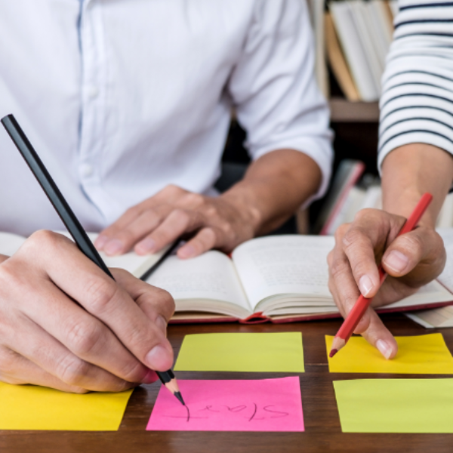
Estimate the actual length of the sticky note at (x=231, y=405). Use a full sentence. The span of the sticky note at (x=231, y=405) along its longest direction is 11.4 centimeters.
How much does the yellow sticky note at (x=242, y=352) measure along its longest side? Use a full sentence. Measured end to end, the yellow sticky note at (x=242, y=352) is approximately 10.9 centimeters.
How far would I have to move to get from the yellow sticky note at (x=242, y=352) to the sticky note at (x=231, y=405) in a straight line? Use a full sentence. The actual distance between the yellow sticky note at (x=242, y=352) and the sticky note at (x=231, y=405) is close to 9.1 centimeters.
